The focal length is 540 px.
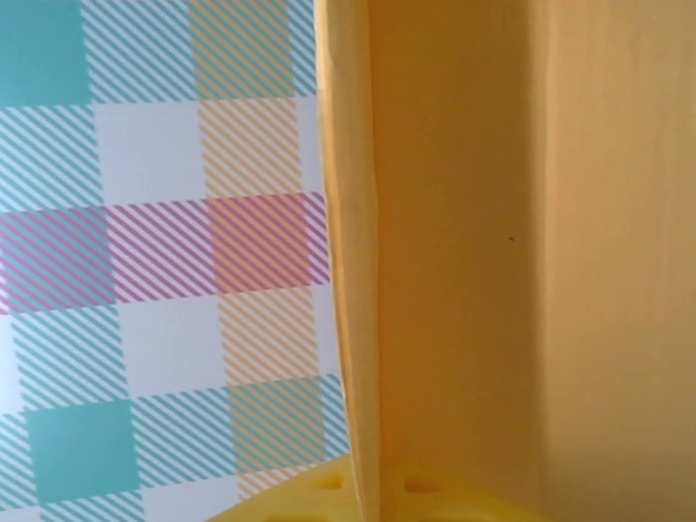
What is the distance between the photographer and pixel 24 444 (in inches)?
19.09

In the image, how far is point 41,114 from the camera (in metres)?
0.476

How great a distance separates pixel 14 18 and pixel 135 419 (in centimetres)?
36.1

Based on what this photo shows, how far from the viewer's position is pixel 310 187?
510mm

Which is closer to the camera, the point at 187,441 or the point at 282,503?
the point at 282,503

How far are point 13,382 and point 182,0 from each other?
0.369m

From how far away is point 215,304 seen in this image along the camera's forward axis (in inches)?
19.82

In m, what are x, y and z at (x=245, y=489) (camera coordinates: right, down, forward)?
(-0.099, 0.221, 0.516)

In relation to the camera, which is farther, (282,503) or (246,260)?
(246,260)

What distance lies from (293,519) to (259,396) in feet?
1.501

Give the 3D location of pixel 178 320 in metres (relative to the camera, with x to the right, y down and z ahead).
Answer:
(-0.155, 0.055, 0.499)

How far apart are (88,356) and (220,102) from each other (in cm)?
25.8

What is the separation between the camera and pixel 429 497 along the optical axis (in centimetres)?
7.4

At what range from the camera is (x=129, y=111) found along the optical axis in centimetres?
48.6

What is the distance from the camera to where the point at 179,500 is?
50.7cm

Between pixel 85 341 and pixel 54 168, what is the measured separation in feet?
0.505

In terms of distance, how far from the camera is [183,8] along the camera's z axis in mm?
489

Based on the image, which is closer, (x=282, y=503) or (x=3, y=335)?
(x=282, y=503)

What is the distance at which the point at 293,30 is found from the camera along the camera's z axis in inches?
19.77

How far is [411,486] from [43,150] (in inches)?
19.66

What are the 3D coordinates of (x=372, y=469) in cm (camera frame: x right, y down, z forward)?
(0.4, 3.1, 8.0)
